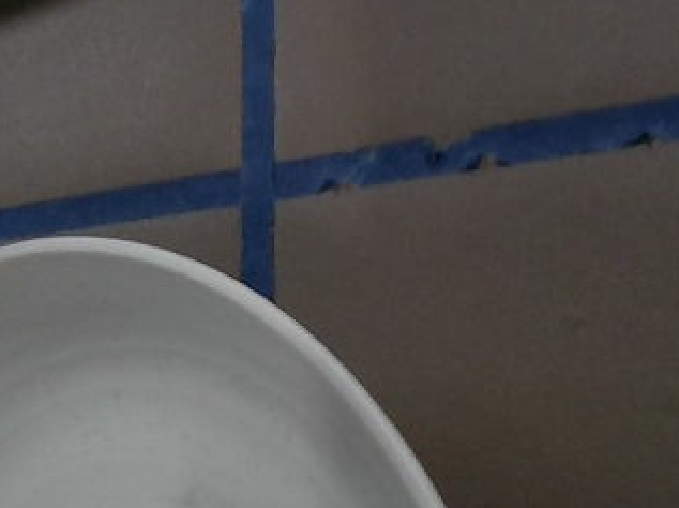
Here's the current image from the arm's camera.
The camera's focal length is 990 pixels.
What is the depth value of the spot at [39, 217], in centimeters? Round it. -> The camera is 29 cm from the spot at [39, 217].
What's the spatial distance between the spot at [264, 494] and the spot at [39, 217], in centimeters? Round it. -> It's about 13 cm.
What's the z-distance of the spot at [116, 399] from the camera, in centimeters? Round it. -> It's roughly 22 cm from the lens.
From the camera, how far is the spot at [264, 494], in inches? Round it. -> Looks like 8 in.
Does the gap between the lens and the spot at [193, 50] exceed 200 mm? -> yes
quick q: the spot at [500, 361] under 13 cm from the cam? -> no
